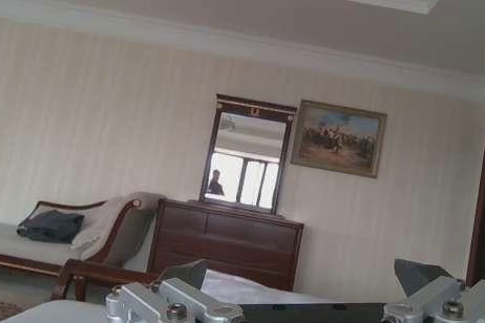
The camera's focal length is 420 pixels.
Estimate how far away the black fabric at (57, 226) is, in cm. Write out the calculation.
True size ≈ 44.8 cm
Endpoints: (20, 223), (80, 228)
Size in pixels = √((80 − 20)² + (228 − 223)²) = 60 px
Depth = focal length × true size / size in pixels = 420 × 44.8 / 60 = 313.6 cm
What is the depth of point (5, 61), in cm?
382.7
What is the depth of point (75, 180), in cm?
374.8
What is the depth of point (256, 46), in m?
3.873
